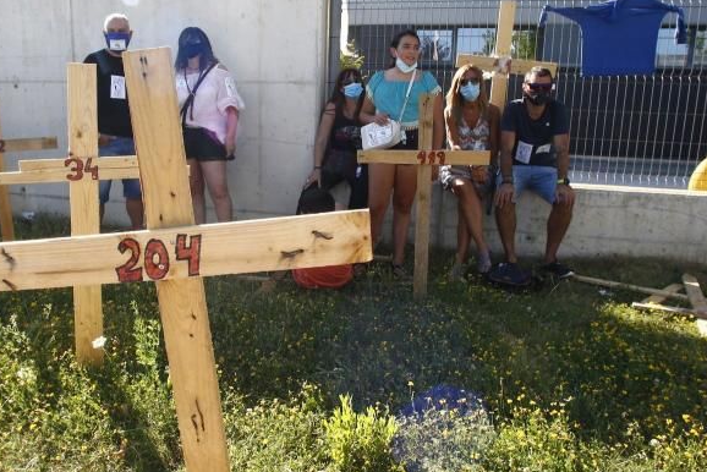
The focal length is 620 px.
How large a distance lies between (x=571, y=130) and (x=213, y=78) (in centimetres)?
457

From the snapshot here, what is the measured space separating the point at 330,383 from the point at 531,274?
7.08 ft

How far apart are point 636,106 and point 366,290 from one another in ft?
17.6

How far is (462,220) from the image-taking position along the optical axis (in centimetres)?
501

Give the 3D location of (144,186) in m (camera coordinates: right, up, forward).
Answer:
(-0.56, 0.13, 1.61)

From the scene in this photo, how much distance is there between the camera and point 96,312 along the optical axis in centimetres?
328

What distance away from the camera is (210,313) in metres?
3.95

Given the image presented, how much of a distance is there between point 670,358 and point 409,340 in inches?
57.0

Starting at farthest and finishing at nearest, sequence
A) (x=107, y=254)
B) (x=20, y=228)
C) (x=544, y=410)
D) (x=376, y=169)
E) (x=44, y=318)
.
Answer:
(x=20, y=228)
(x=376, y=169)
(x=44, y=318)
(x=544, y=410)
(x=107, y=254)

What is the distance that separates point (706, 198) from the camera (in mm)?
5349

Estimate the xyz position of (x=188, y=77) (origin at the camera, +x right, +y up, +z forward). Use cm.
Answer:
(-133, 128, 479)

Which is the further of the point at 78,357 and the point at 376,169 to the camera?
the point at 376,169

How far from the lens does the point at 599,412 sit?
318cm

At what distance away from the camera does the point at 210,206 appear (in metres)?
5.60

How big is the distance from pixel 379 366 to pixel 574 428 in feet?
3.18

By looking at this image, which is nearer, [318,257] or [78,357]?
[318,257]

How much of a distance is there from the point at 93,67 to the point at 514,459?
2.62 metres

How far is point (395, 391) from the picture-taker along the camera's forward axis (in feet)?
10.6

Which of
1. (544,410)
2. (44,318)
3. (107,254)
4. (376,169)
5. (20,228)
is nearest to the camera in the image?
(107,254)

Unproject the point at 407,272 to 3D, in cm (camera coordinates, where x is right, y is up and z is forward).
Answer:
(40, -27, 493)

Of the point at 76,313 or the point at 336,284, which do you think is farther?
the point at 336,284

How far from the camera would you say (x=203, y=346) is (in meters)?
1.76

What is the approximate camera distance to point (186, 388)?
5.84 feet
